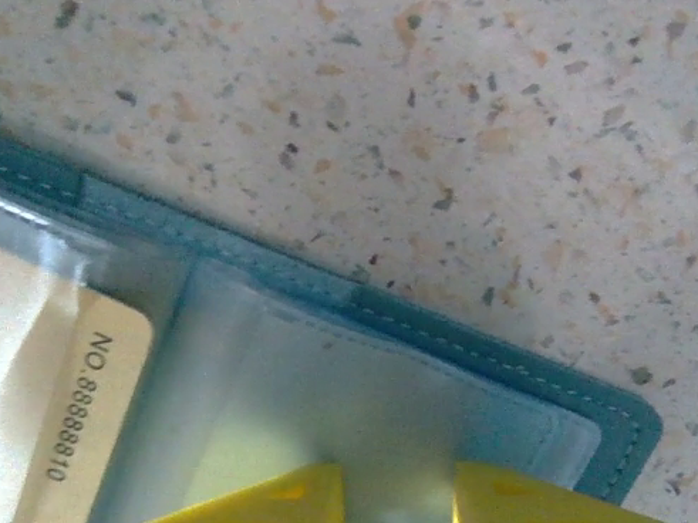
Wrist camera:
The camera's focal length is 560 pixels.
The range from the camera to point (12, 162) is 8.3cm.
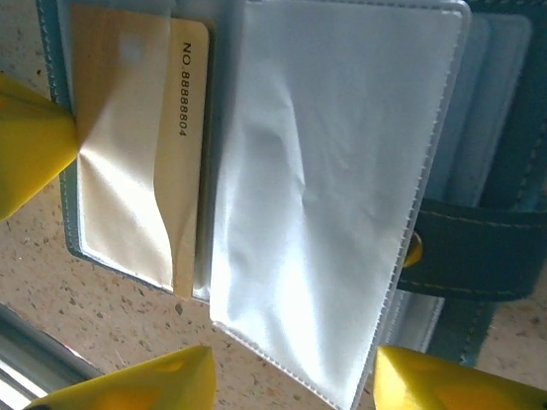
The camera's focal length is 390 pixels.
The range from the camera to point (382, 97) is 8.6cm.
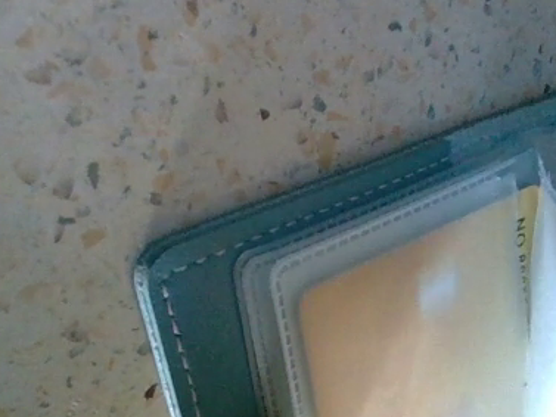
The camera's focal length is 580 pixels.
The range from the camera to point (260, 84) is 8.0cm.
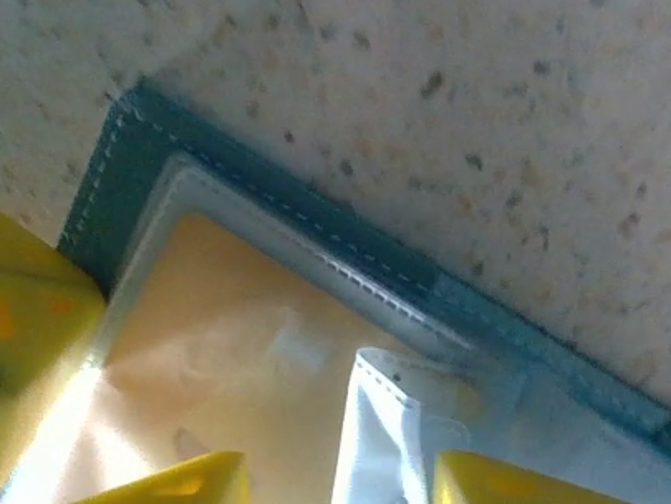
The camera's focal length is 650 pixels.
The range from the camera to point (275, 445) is 11.0cm.
